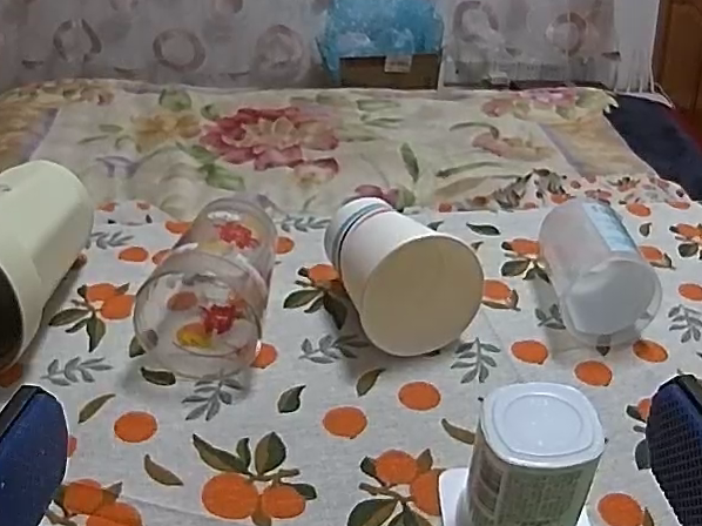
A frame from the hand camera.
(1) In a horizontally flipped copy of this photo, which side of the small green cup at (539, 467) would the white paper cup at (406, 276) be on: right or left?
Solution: right
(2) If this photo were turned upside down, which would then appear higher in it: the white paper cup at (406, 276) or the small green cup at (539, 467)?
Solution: the small green cup
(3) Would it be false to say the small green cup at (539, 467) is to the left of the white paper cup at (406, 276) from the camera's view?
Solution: yes
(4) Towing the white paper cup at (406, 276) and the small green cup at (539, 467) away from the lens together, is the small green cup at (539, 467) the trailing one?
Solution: yes
